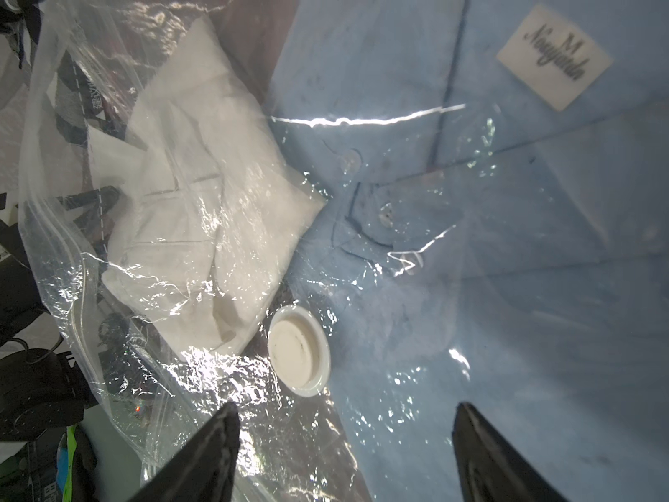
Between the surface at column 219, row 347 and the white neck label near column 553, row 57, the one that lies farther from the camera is the surface at column 219, row 347.
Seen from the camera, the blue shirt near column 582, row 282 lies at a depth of eleven centimetres.
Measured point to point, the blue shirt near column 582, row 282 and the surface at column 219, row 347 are twenty-four centimetres apart.
